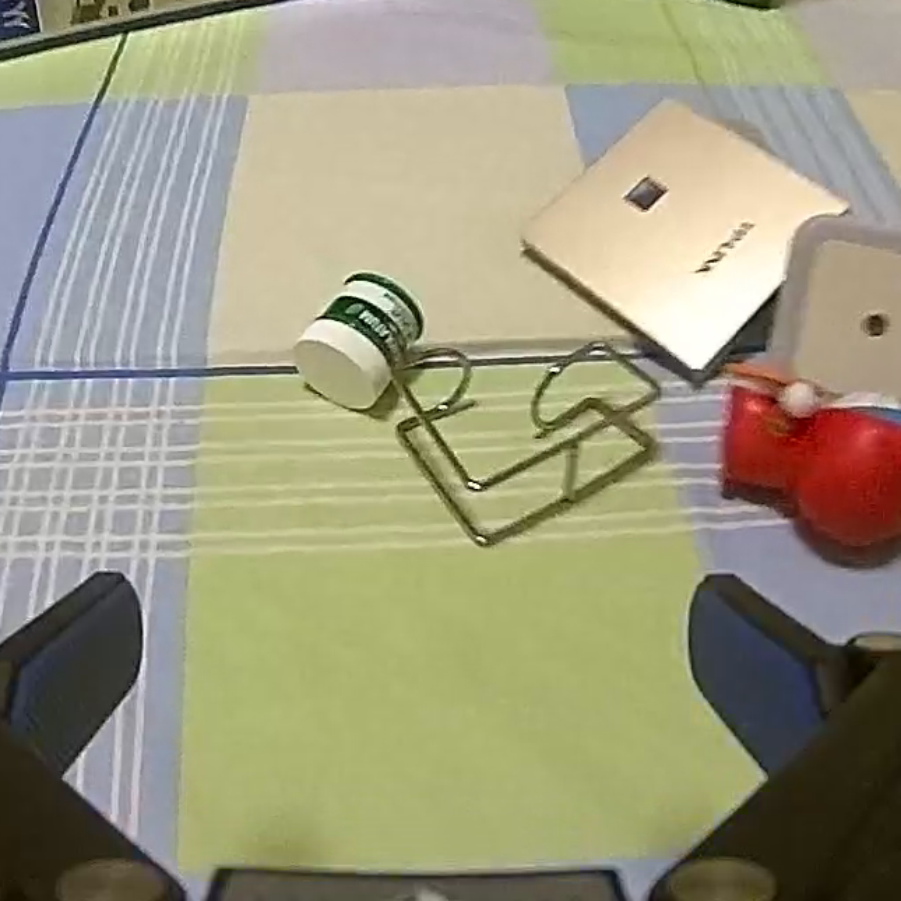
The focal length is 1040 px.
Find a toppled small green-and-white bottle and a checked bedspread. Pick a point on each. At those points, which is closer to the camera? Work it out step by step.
Toppled small green-and-white bottle: pixel (363, 335), depth ~ 31.5 cm
Checked bedspread: pixel (308, 179), depth ~ 41.6 cm
Comparison: 31.5 < 41.6
Closer: toppled small green-and-white bottle
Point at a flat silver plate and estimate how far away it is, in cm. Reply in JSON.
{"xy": [680, 252], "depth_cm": 35.5}
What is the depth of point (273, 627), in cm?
26.9
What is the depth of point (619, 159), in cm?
38.2
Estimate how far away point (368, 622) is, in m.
0.272
